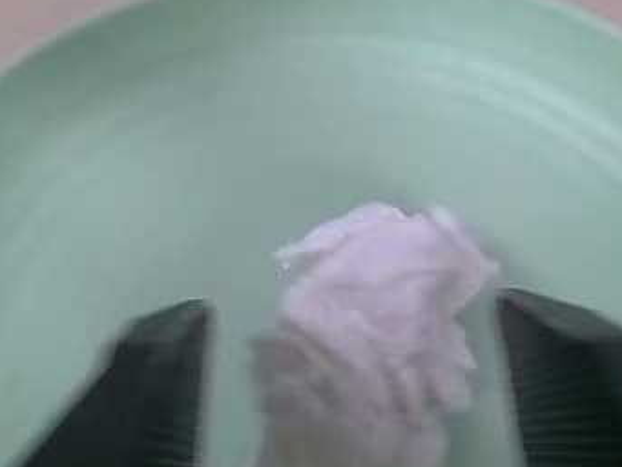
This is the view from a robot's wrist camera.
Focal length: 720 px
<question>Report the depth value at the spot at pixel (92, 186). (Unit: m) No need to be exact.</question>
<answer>0.16 meters</answer>
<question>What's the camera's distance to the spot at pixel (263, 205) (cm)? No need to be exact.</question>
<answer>17 centimeters</answer>
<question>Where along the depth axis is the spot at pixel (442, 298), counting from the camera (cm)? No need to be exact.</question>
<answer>13 centimeters</answer>
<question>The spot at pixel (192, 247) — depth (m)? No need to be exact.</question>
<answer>0.16 meters</answer>
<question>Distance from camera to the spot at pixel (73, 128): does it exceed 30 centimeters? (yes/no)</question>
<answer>no</answer>
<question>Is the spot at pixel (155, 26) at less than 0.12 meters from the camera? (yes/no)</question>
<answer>no</answer>
